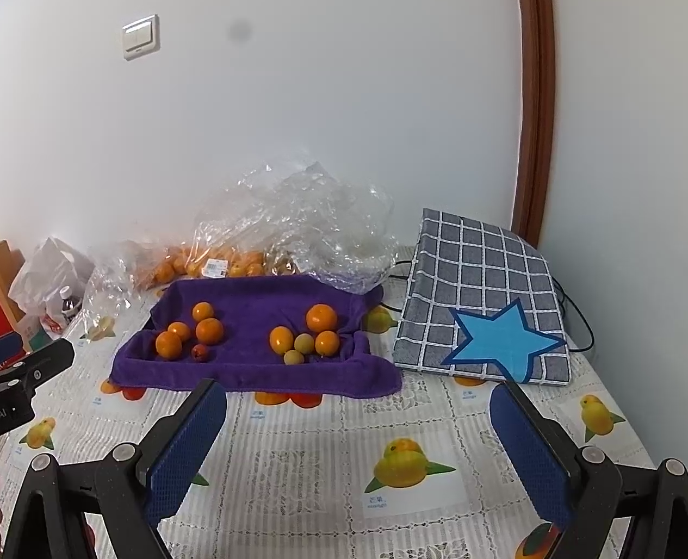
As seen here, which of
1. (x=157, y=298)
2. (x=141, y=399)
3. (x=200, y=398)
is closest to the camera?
(x=200, y=398)

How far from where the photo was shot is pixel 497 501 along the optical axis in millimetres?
239

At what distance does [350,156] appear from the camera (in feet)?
2.082

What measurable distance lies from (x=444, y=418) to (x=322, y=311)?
0.214m

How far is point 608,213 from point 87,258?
1.173m

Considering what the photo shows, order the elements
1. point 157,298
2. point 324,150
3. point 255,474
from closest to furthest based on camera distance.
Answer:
1. point 255,474
2. point 157,298
3. point 324,150

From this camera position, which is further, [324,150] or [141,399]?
[324,150]

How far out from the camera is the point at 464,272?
51.0 cm

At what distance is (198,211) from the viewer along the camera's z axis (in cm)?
67.6

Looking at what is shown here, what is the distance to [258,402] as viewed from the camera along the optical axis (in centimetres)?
37.3

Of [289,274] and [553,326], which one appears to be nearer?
[553,326]

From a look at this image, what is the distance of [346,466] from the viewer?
0.966 feet

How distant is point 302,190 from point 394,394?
0.411m

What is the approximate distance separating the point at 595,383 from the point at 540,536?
24.1 cm

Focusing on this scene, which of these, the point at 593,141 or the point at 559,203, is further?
the point at 559,203

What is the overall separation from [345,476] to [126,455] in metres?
0.272

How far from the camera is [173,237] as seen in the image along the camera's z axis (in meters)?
0.701

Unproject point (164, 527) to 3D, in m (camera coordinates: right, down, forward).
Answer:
(-0.178, 0.237, 0.223)

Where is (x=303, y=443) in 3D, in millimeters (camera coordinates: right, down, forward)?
(-44, 172, 322)

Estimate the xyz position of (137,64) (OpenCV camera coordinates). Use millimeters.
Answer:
(-441, -455, 497)

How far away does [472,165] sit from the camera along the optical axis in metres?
0.643

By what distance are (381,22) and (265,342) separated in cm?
60.5

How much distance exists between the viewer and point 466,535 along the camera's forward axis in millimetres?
215
